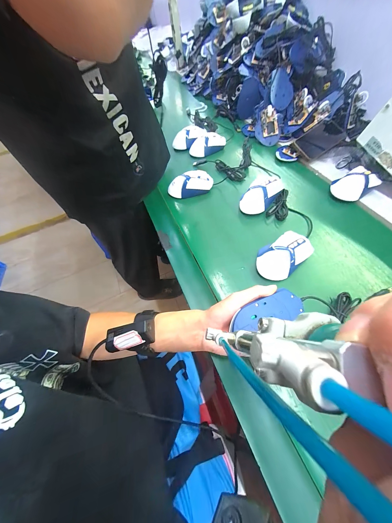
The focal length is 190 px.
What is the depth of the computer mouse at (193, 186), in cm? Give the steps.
Opposite edges: (167, 191), (212, 178)
Real size ≈ 12.7 cm
Size in pixels = √((212 - 167)² + (191 - 178)²) = 47 px
Depth = focal length · real size / size in pixels = 190 · 12.7 / 47 = 51.3 cm
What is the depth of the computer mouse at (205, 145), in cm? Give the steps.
Opposite edges: (189, 153), (225, 137)
Real size ≈ 12.6 cm
Size in pixels = √((225 - 189)² + (153 - 137)²) = 39 px
Depth = focal length · real size / size in pixels = 190 · 12.6 / 39 = 61.4 cm
